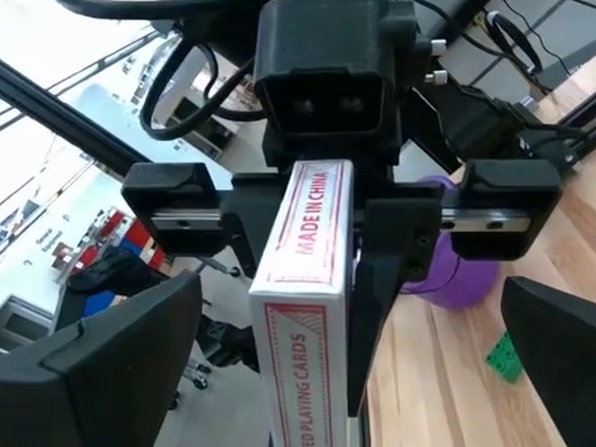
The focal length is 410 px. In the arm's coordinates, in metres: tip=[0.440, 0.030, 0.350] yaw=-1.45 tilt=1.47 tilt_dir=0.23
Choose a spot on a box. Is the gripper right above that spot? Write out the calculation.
Box: at (305, 270)
Spot straight below the gripper: (356, 291)
Gap right in the picture: about 0.007 m (measured in the arm's xy plane; from this camera angle, the point appears left of the landing spot)
Gap up in the picture: about -0.018 m (measured in the arm's xy plane; from this camera angle, the point appears above the landing spot)
Picture right, in the arm's axes = (cos(yaw), sin(yaw)) = (cos(-1.45), sin(-1.45)) = (0.121, -0.993)
Picture up, in the arm's axes = (-sin(yaw), cos(yaw)) = (0.993, 0.121)
Move = gap right * picture right + gap up * picture up = 0.007 * (0.121, -0.993) + (-0.018) * (0.993, 0.121) = (-0.017, -0.009) m
New position = tip + move = (0.440, 0.030) + (-0.017, -0.009) = (0.423, 0.021) m
Distance to move = sqrt((-0.017)^2 + (-0.009)^2) = 0.019 m
Lined up (within 0.02 m)? 0.019 < 0.02, so yes
